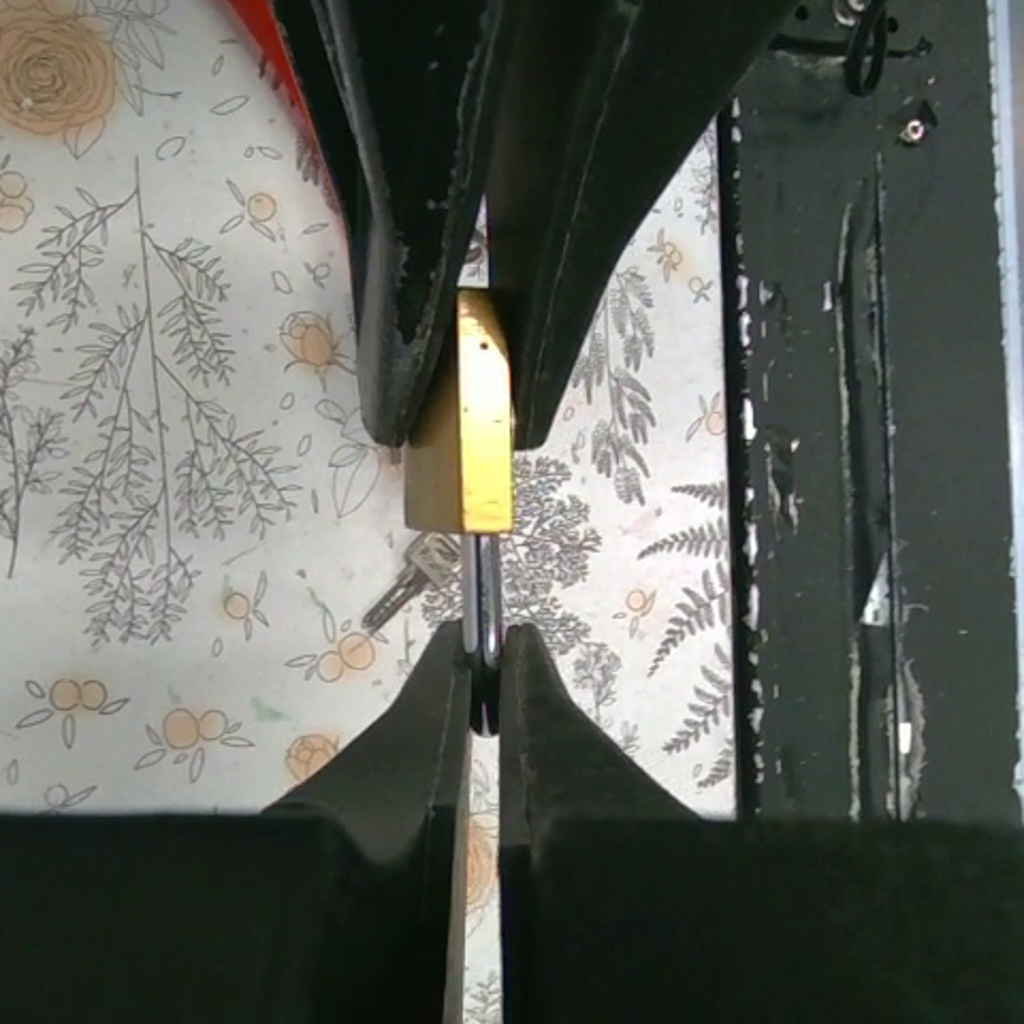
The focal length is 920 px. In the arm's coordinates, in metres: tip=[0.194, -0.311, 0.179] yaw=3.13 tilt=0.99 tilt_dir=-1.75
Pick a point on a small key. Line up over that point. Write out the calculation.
Small key: pixel (440, 560)
Spot straight below the gripper: (375, 620)
Gap right in the image ≈ 0.022 m
Gap up in the image ≈ 0.021 m
Image right, in the arm's axes = (cos(yaw), sin(yaw)) = (cos(3.13), sin(3.13)) = (-1.000, 0.012)
Image up, in the arm's axes = (-sin(yaw), cos(yaw)) = (-0.012, -1.000)
Move = gap right * image right + gap up * image up = 0.022 * (-1.000, 0.012) + 0.021 * (-0.012, -1.000) = (-0.022, -0.021) m
Target = tip + move = (0.194, -0.311) + (-0.022, -0.021) = (0.172, -0.332) m
Length of the move = sqrt((-0.022)^2 + (-0.021)^2) = 0.030 m
Lined up already (within 0.02 m)? 0.030 >= 0.02, so no
